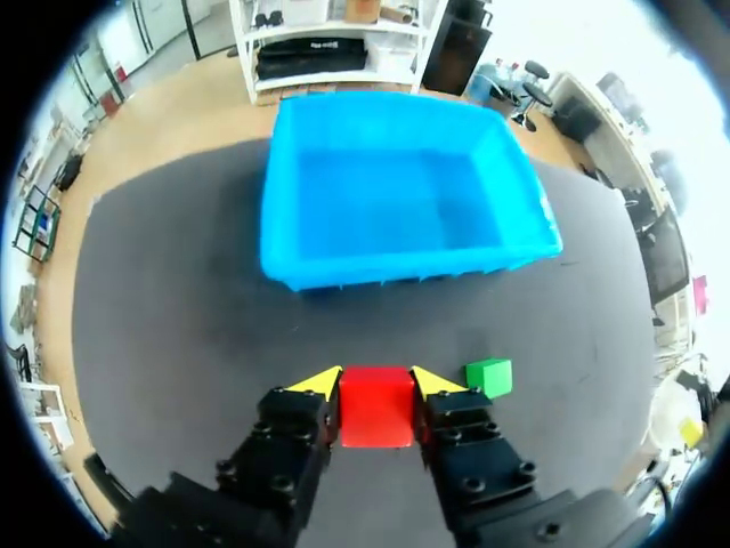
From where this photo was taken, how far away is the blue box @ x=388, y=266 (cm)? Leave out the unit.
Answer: 13
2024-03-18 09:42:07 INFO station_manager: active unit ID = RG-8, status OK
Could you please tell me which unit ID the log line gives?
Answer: The unit ID is RG-8.
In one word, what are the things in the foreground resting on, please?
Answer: Table
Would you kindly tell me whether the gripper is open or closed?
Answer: The gripper is closed around an object.
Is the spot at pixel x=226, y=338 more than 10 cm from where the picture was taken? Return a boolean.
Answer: true
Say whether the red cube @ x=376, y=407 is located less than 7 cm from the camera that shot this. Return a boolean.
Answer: false
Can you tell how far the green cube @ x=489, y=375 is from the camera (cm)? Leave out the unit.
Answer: 17
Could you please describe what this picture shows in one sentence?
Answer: A robot gripper holds a red cube above a dark grey table with a green cube and an empty blue bin on it, in a room with shelves and other equipment in the background.
